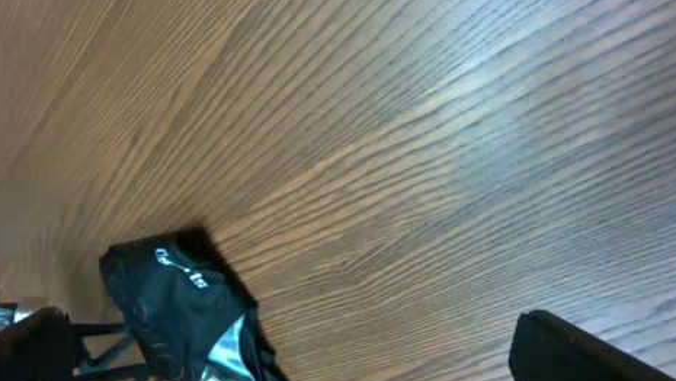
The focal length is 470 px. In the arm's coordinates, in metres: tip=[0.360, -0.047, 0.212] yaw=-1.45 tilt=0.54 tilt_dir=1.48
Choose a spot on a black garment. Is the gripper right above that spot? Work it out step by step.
Black garment: at (182, 298)
Where the gripper would land: (483, 119)
Offset right in the image: about -0.230 m
Offset up in the image: about -0.190 m
Image right, in the arm's axes = (cos(yaw), sin(yaw)) = (cos(-1.45), sin(-1.45)) = (0.121, -0.993)
Image up, in the arm's axes = (-sin(yaw), cos(yaw)) = (0.993, 0.121)
Move = offset right * image right + offset up * image up = -0.230 * (0.121, -0.993) + (-0.190) * (0.993, 0.121) = (-0.216, 0.205) m
Target = tip + move = (0.360, -0.047) + (-0.216, 0.205) = (0.144, 0.158) m
Length of the move = sqrt((-0.216)^2 + 0.205^2) = 0.298 m
Lined up (within 0.02 m)? 0.298 >= 0.02, so no
